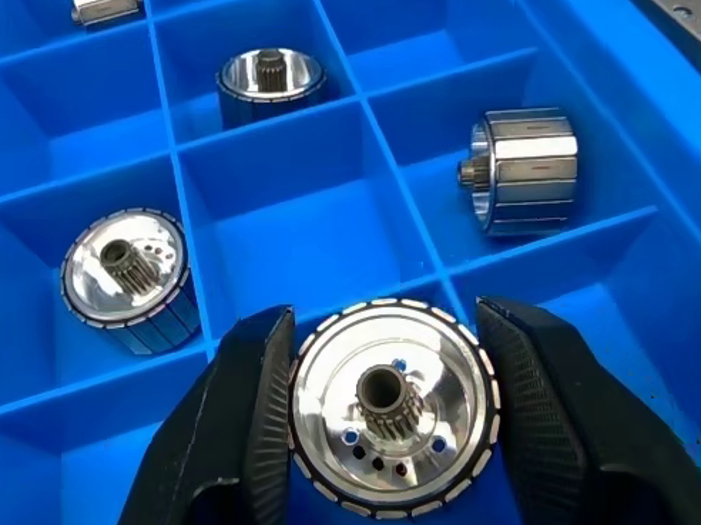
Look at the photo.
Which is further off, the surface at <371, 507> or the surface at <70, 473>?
surface at <70, 473>

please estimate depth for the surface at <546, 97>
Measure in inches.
6.1

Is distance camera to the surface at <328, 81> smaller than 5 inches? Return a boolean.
false

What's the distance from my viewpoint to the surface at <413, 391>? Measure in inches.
3.7

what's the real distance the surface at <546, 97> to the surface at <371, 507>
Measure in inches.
4.6

